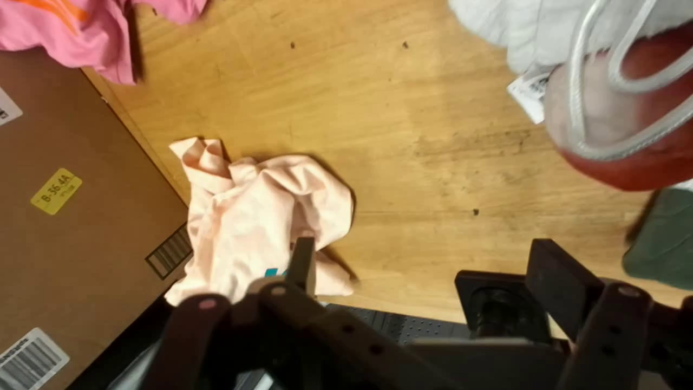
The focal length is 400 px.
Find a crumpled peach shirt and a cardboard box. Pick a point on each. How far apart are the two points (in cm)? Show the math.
Crumpled peach shirt: pixel (260, 216), depth ≈ 36.6 cm
Cardboard box: pixel (91, 216), depth ≈ 44.4 cm
Difference in the image plane ≈ 20.6 cm
Depth difference = 44.4 − 36.6 = 7.8 cm
Straight-line distance = √(difference in the image plane² + depth difference²) = √(20.6² + 7.8²) = 22.0 cm
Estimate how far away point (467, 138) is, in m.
0.289
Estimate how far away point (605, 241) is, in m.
0.288
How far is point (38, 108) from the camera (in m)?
0.416
